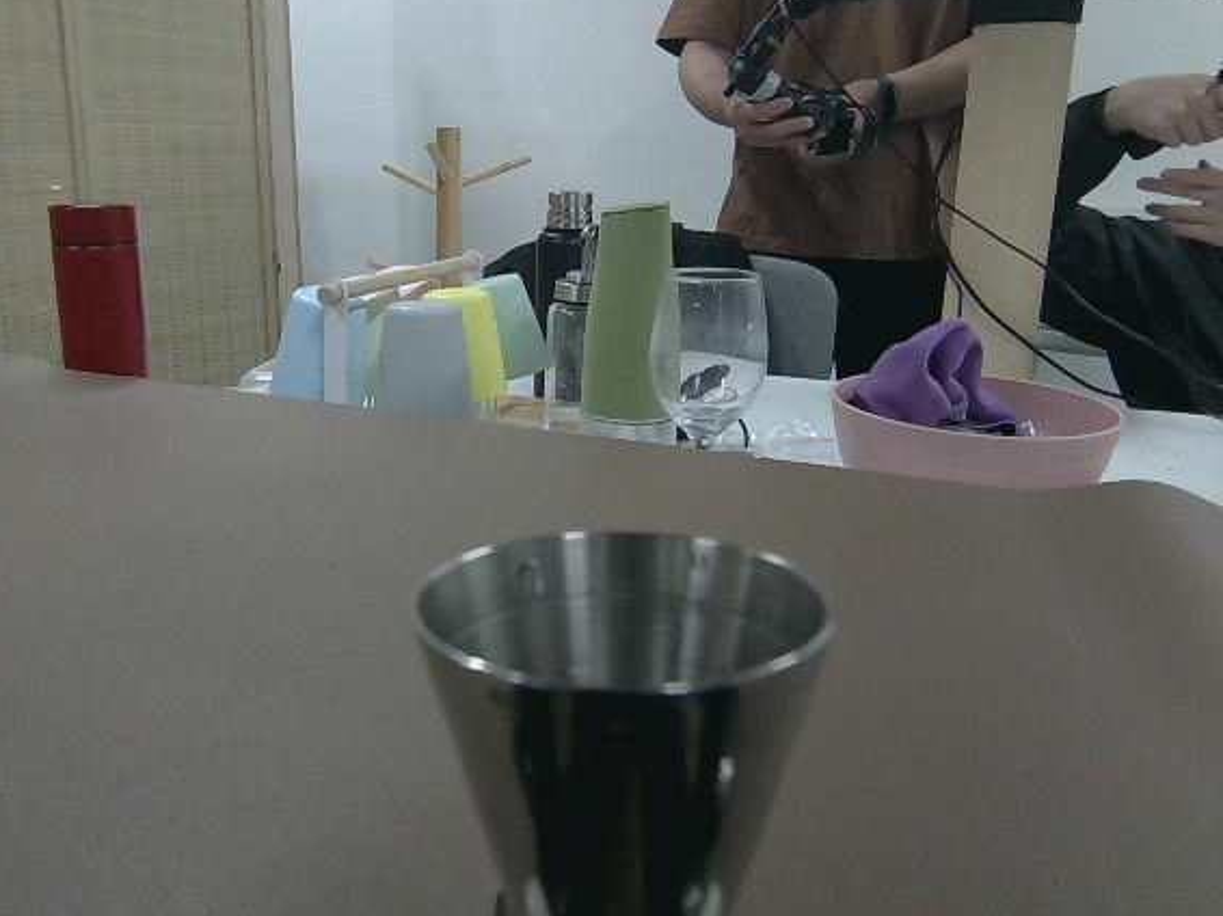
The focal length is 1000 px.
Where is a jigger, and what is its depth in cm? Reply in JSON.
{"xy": [634, 789], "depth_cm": 14.0}
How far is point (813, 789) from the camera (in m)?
0.277
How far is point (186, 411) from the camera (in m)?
0.653
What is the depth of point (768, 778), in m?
0.159
